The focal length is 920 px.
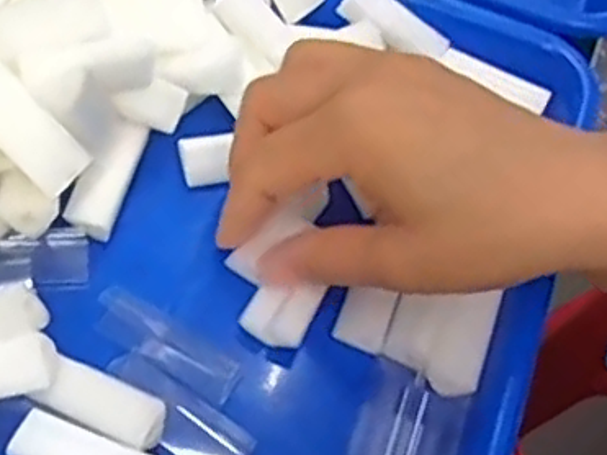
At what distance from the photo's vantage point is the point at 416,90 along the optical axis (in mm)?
281

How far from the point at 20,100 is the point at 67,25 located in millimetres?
39

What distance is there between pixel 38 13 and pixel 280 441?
0.555ft

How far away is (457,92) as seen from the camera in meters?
0.29

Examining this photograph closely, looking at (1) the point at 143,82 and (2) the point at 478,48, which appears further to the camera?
(2) the point at 478,48

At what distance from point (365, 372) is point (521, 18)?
16.1 centimetres

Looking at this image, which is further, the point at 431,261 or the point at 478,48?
the point at 478,48

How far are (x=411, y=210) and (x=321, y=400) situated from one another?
0.08m

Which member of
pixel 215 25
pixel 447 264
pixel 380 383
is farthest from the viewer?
pixel 215 25

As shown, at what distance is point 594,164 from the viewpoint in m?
0.28

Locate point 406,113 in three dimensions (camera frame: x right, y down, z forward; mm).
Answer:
(30, -33, 273)

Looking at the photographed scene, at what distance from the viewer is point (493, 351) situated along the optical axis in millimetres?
312

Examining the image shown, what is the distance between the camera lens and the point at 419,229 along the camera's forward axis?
0.28 meters

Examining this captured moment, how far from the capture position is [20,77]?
0.30 m

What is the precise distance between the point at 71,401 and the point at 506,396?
14.2 cm

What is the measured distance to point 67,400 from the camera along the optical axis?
28.7 cm

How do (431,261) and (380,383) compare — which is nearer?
(431,261)

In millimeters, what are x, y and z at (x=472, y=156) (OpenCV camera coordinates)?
(48, -20, 271)

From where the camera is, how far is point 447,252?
0.914 feet

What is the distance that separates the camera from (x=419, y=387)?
0.32 meters

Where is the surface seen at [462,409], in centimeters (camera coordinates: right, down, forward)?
(5.3, 6.2, 31.2)

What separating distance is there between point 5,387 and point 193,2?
16.0cm

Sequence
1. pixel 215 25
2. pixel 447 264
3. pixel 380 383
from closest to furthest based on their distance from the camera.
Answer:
pixel 447 264 → pixel 380 383 → pixel 215 25
